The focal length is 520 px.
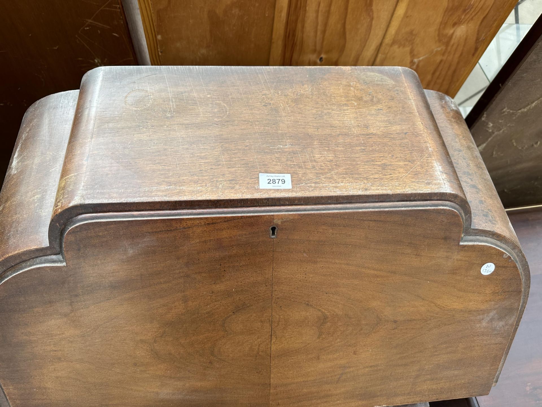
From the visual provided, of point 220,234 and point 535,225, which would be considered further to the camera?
point 535,225

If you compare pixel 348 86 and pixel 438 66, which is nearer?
pixel 348 86

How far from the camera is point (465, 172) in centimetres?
94

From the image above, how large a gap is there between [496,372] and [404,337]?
0.24 meters

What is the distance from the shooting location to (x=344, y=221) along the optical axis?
0.79 metres

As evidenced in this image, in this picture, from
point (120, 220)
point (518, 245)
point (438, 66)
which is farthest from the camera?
point (438, 66)

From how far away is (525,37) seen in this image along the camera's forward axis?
1.18m

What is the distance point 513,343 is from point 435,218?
59 cm

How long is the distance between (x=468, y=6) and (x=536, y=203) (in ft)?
2.30

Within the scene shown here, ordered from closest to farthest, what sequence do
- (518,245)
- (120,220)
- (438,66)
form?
1. (120,220)
2. (518,245)
3. (438,66)

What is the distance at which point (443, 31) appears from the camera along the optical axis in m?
1.16

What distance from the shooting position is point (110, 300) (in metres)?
0.81

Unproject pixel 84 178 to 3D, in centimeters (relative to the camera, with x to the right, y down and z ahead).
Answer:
(-27, -4, 76)

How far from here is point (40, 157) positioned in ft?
2.93

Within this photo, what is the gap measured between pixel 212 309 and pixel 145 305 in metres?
0.11

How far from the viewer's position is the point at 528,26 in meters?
1.21

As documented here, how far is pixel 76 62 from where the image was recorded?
3.70 ft

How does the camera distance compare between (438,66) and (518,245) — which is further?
(438,66)

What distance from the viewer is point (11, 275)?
2.51 feet

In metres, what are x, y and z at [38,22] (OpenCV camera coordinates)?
(-0.47, -0.36, 1.04)

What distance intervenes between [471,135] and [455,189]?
1.79 ft

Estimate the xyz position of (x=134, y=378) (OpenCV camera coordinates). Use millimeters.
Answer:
(-239, 308, 908)

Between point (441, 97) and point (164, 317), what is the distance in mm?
704
